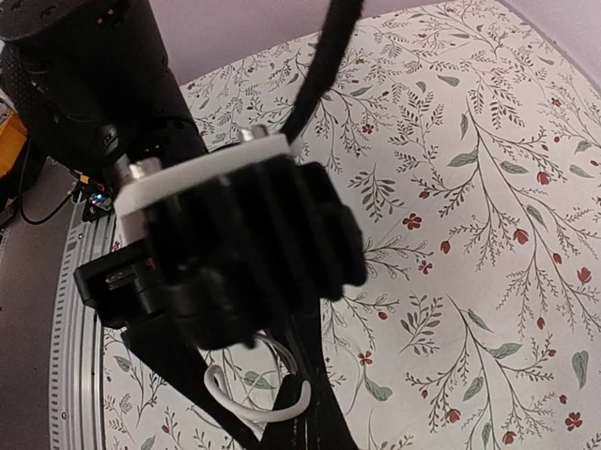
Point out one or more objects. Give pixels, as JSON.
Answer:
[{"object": "white cable", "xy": [239, 409]}]

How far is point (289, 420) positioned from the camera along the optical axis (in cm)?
6.7

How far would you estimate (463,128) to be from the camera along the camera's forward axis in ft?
1.022

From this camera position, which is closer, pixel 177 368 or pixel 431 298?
pixel 177 368

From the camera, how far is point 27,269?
0.457 m

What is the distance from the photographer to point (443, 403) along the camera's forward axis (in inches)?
8.09

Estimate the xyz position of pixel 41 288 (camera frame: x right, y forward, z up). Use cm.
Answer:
(-44.6, 41.6, -11.2)

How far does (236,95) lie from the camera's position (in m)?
0.461

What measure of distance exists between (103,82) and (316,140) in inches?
11.36

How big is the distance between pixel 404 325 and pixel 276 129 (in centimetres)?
27.7

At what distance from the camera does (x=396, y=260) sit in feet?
0.895

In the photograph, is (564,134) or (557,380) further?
(564,134)

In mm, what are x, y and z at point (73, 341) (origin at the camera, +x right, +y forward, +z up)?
(-314, 342, -164)

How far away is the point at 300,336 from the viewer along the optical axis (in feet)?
0.384

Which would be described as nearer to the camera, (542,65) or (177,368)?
(177,368)

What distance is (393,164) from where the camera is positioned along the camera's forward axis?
318 millimetres

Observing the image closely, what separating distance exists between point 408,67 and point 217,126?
28.0cm

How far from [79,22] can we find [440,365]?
294 mm
